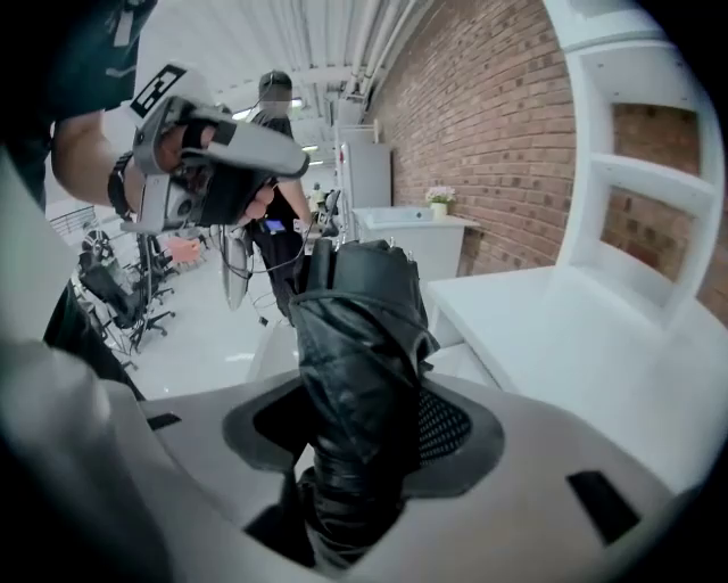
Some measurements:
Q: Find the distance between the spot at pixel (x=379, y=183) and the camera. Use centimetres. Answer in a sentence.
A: The distance between the lens and the spot at pixel (x=379, y=183) is 193.1cm.
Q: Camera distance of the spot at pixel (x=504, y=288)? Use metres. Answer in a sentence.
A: From where the picture was taken, the spot at pixel (x=504, y=288) is about 0.209m away.
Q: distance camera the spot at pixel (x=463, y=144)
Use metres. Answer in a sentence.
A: In this image, the depth of the spot at pixel (x=463, y=144) is roughly 0.751m.
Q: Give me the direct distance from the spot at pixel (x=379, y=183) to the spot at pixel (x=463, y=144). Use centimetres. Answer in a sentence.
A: Going straight from the spot at pixel (x=379, y=183) to the spot at pixel (x=463, y=144) covers 131.8cm.
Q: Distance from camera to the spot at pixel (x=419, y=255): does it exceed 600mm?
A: Yes.
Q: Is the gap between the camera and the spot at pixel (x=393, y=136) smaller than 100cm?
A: No.
